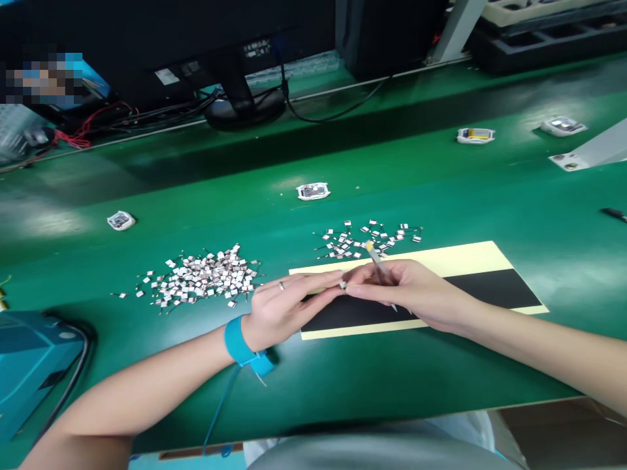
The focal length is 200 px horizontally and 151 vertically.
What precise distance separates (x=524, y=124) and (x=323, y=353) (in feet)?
1.875

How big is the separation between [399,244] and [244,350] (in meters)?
0.243

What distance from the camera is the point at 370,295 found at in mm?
185

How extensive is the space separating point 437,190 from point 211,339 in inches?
15.71

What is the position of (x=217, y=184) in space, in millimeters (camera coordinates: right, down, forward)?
(-188, -132, 382)

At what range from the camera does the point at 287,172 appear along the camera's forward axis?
378 mm

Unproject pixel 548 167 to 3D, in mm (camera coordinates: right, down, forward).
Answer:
(344, -132, 337)

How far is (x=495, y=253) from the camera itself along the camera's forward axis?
0.273 metres

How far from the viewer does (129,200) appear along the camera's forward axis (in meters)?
0.384

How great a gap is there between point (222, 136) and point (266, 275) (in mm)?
482

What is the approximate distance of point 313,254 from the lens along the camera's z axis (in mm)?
282

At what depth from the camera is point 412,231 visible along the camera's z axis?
0.954 feet

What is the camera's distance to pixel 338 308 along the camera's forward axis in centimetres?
24.9

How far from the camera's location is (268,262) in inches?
11.03

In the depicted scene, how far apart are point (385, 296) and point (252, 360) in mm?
153

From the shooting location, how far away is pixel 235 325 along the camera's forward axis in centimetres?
20.4

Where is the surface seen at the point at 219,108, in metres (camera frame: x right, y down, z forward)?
(-0.222, -0.390, 0.464)
